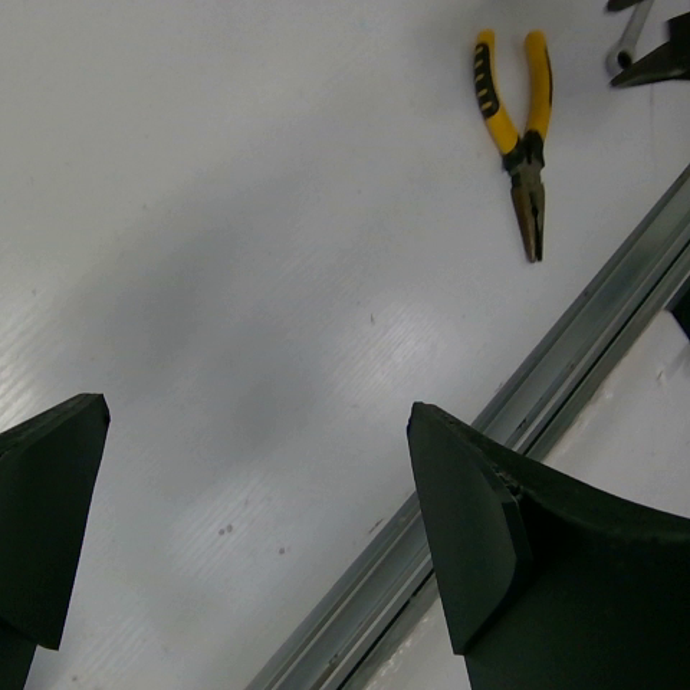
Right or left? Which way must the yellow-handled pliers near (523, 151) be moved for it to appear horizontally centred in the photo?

left

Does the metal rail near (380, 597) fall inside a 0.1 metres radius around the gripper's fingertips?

no

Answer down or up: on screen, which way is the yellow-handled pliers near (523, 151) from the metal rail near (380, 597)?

up

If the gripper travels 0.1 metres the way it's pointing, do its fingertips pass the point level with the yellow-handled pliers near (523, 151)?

no

